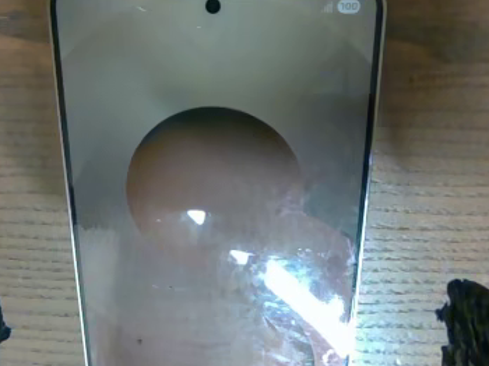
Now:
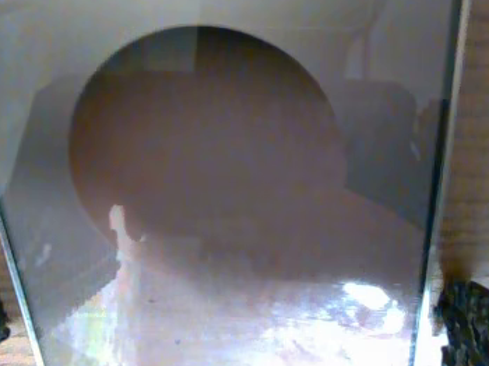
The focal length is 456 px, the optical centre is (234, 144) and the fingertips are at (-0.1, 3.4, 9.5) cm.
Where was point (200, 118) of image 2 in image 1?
[215, 162]
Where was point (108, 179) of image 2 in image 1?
[151, 200]
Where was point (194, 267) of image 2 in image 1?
[202, 263]
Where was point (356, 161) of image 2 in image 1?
[314, 195]
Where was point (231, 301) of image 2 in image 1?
[226, 290]
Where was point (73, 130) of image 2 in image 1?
[131, 165]
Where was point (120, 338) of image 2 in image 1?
[145, 315]
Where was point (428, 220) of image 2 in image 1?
[357, 235]
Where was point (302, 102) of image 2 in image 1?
[281, 156]
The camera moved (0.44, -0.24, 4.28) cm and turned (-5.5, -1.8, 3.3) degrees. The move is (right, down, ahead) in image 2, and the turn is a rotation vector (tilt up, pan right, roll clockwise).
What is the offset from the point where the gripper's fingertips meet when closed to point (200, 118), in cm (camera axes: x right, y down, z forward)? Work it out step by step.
In image 1: (215, 162)
Lens distortion: small
With the camera's turn undone = (215, 162) rotated by (5.5, 1.8, -3.3) degrees = (229, 119)
Shift in x = 229 - 200 = 29 px
Pixels from centre = 229 - 234 = -5 px
Depth = (focal length * move right - pixels from centre * move ahead) / shift = (456 * 0.44 - (-5) * 4.28) / 29 = (200.64 - (-21.4)) / 29 = 222.04 / 29 = 7.7 cm
Right of the camera = (x - centre x) * depth / focal length = (200 - 234) * 7.7 / 456 = -0.6 cm
Down from the camera = (y - centre y) * depth / focal length = (118 - 144) * 7.7 / 456 = -0.4 cm
Offset = (right, down, depth) - fingertips = (-0.6, -0.4, 7.7) - (-0.1, 3.4, 9.5) = (-0.5, -3.8, -1.8) cm
Between the fingers? no
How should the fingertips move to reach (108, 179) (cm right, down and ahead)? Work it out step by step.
In image 1: (151, 200)
Lens distortion: small
With the camera's turn undone = (151, 200) rotated by (5.5, 1.8, -3.3) degrees = (168, 160)
Shift in x = 168 - 108 = 60 px
Pixels from centre = 168 - 234 = -66 px
Depth = (focal length * move right - pixels from centre * move ahead) / shift = (456 * 0.44 - (-66) * 4.28) / 60 = (200.64 - (-282.48)) / 60 = 483.12 / 60 = 8.1 cm
Right of the camera = (x - centre x) * depth / focal length = (108 - 234) * 8.1 / 456 = -2.2 cm
Down from the camera = (y - centre y) * depth / focal length = (179 - 144) * 8.1 / 456 = 0.6 cm
Offset = (right, down, depth) - fingertips = (-2.2, 0.6, 8.1) - (-0.1, 3.4, 9.5) = (-2.1, -2.8, -1.4) cm
Between the fingers? no
